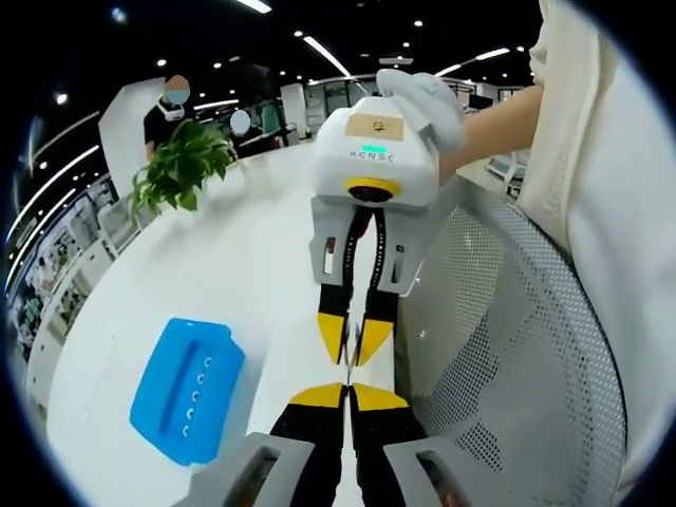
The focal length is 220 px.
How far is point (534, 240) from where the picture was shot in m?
0.131

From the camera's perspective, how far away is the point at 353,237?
0.512 ft

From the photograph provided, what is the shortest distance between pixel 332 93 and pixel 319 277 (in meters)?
5.749

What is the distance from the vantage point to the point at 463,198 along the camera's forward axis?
220 millimetres

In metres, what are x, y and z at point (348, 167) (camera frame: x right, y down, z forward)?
(-0.001, -0.045, 0.086)

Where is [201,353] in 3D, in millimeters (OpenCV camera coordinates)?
(-209, 108, 247)

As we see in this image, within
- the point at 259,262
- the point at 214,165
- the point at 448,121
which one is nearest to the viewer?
the point at 448,121

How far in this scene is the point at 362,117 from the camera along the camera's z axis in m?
0.081

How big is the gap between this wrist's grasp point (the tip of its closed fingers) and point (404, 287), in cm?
7.2

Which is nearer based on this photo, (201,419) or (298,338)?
(201,419)

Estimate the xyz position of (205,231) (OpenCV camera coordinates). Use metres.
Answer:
(-0.419, -0.126, 0.536)

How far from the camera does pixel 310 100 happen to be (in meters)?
4.203

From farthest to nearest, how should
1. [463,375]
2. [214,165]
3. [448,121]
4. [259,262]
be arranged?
1. [214,165]
2. [259,262]
3. [463,375]
4. [448,121]

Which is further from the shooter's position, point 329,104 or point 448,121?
point 329,104

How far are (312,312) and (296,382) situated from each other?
0.099m

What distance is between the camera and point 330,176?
92mm

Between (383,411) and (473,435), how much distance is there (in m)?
0.145

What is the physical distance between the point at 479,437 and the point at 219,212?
2.680ft

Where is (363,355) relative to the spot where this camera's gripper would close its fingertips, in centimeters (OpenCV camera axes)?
(0.7, 0.4, 5.0)

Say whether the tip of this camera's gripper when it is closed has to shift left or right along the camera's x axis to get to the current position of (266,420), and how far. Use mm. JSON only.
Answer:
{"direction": "left", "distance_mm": 92}

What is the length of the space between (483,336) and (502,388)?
0.180 ft

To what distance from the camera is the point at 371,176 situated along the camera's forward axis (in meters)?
0.088

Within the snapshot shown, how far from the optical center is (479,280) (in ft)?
0.650

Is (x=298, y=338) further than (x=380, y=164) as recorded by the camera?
Yes

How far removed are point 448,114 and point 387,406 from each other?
0.432ft

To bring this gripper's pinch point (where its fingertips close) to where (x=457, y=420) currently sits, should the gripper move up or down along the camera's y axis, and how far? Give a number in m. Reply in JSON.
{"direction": "down", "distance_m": 0.080}

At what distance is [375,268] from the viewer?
0.160 metres
